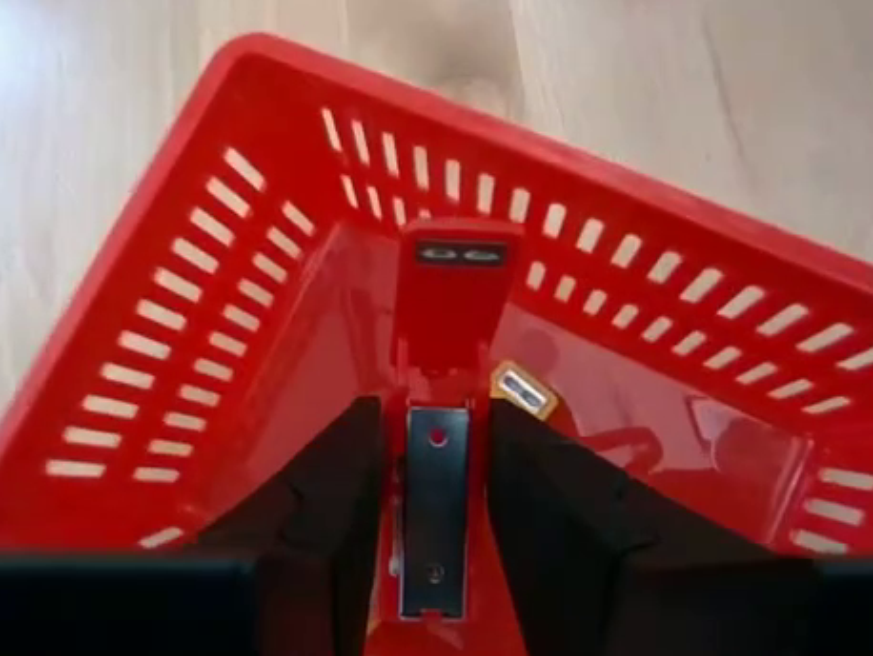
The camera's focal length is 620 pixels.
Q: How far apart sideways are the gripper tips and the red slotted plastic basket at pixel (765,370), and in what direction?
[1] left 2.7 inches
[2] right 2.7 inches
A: [2]
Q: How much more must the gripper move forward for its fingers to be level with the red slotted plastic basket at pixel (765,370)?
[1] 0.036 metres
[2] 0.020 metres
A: [2]
